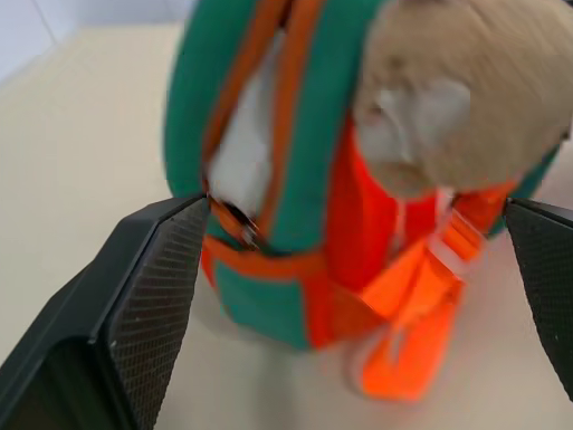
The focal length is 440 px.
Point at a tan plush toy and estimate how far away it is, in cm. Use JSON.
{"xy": [473, 89], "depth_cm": 11.9}
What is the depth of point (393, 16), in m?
0.125
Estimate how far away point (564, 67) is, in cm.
11.8
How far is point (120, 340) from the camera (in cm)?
6.1
